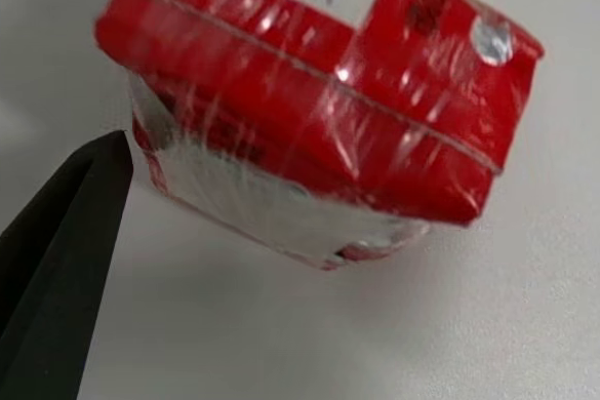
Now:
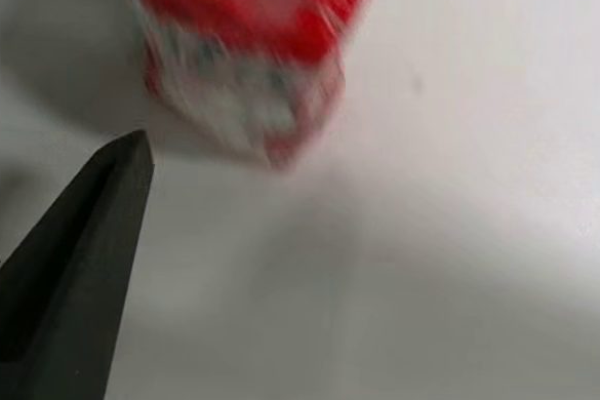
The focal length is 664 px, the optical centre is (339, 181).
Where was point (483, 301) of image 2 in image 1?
out of view
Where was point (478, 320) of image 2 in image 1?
out of view
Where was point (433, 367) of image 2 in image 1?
out of view
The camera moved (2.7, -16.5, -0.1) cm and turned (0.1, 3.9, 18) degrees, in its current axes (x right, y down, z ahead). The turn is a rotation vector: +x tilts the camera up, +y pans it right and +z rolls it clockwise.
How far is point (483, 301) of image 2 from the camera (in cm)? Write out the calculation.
In image 1: out of view, so can't triangulate
Depth by eye ≈ 19.8 cm
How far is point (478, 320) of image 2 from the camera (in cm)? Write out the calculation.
In image 1: out of view, so can't triangulate
Depth by eye ≈ 19.6 cm
